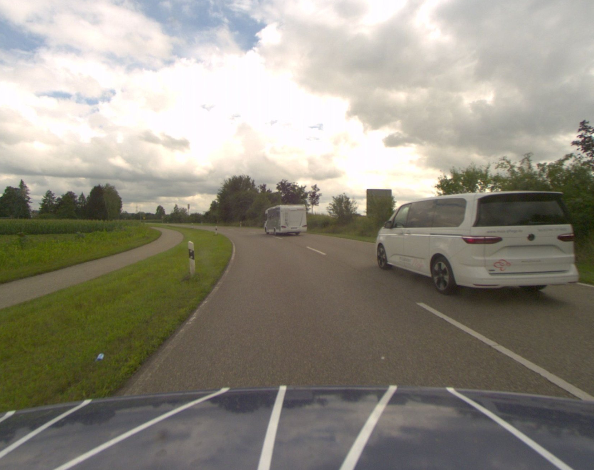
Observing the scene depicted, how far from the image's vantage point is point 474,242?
205 inches

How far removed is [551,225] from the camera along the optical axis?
166 inches

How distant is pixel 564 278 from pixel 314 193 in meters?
50.5

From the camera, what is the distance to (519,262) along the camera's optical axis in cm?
433

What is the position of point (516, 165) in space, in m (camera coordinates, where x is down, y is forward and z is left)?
(-2.87, 13.81, -9.07)

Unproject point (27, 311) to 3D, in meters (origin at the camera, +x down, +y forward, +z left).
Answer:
(1.52, 6.32, 5.39)

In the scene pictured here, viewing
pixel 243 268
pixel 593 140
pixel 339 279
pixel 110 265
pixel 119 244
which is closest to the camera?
pixel 339 279

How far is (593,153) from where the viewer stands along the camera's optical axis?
15.8 metres

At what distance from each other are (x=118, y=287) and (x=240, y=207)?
60.7 m

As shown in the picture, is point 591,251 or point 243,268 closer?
point 591,251

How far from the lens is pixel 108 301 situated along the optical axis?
7.20 m

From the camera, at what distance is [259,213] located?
59061 mm

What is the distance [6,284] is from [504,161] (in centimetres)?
1811

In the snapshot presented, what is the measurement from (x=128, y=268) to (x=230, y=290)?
6226mm

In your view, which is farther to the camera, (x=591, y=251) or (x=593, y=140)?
(x=593, y=140)

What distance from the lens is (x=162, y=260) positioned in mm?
13685

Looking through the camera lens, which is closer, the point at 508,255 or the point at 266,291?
the point at 508,255

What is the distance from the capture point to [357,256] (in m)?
13.6

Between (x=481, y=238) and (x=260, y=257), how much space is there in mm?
10272

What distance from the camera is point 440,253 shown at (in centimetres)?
614

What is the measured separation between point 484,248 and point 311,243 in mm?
15521

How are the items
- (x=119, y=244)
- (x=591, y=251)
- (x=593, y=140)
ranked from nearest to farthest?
(x=591, y=251) → (x=593, y=140) → (x=119, y=244)

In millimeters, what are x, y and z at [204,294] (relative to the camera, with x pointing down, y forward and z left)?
(1331, 7285, 2089)
